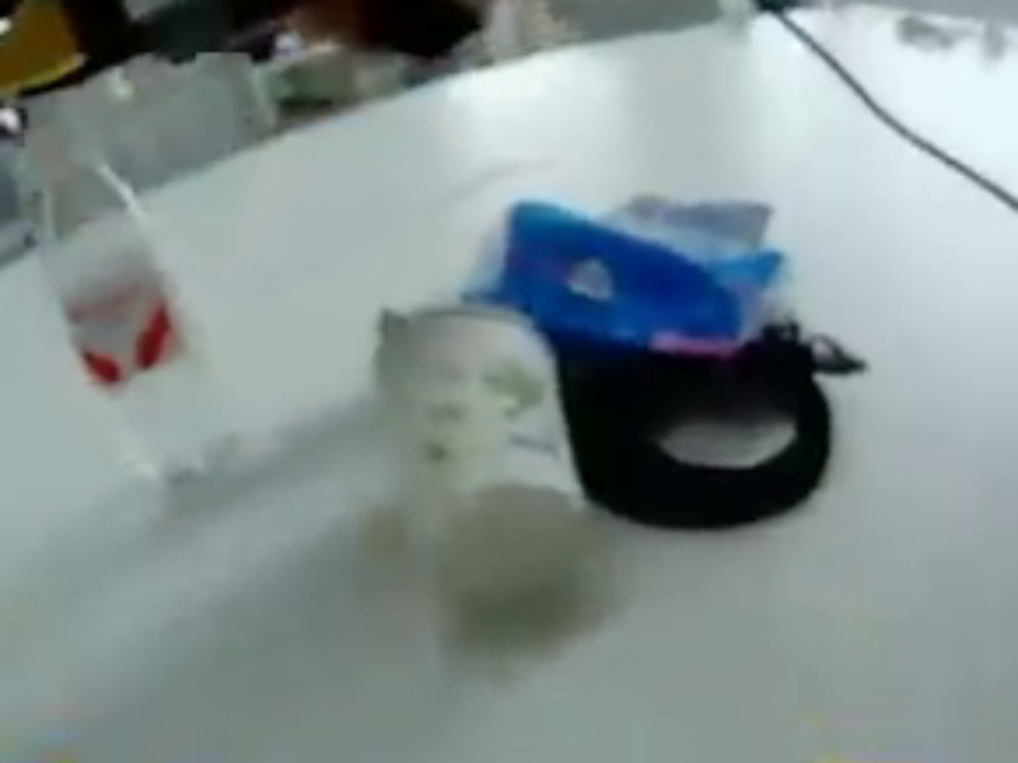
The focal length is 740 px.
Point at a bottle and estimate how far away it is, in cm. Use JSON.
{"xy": [134, 348], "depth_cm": 28.1}
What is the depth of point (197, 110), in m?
1.254
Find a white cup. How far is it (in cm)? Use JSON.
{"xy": [463, 372], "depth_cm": 23.6}
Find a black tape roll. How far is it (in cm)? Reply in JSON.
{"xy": [624, 400], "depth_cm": 29.5}
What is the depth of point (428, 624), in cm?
24.2
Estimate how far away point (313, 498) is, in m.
0.307
